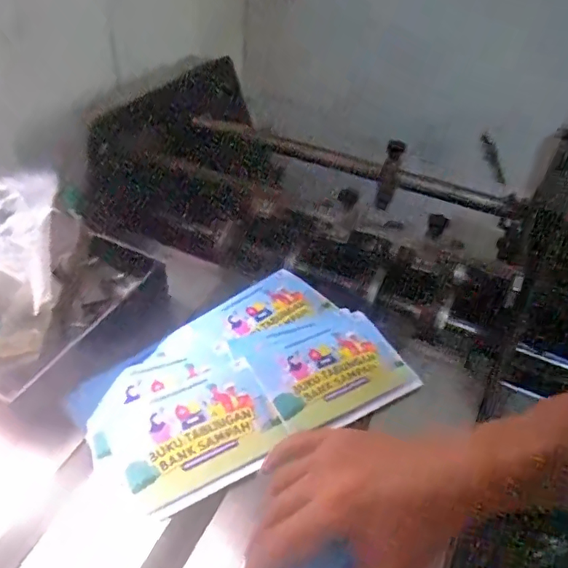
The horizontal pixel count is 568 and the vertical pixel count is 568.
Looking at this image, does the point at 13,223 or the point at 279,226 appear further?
the point at 279,226

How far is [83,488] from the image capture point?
18.22 inches

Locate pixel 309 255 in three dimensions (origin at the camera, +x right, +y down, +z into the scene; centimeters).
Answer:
(3.4, -3.7, 68.0)

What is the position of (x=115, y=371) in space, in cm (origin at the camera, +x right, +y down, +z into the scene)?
(-17.8, 9.3, 55.0)

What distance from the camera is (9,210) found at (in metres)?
0.544

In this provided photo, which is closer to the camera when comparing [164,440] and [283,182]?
[164,440]

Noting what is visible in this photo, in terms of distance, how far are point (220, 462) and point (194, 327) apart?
6.86 inches

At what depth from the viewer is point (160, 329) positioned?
604mm

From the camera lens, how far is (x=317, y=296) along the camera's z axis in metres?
0.639

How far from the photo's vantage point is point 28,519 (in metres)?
0.454

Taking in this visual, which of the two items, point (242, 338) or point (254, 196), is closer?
point (242, 338)

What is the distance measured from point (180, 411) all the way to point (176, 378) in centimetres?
3.9

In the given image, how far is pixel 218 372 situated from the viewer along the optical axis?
1.771 ft

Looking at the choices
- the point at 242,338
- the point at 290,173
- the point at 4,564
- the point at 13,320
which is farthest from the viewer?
the point at 290,173

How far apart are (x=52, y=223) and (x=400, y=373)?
0.414 meters

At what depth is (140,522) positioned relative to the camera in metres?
0.441

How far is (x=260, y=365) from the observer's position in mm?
552

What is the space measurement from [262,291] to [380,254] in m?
0.153

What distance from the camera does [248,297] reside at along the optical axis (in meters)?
0.644

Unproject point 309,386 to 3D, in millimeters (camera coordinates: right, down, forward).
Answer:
(26, 106, 538)

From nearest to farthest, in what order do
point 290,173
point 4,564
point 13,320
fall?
point 4,564 → point 13,320 → point 290,173

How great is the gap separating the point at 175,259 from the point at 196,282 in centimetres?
4.3

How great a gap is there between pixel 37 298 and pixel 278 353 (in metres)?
0.253
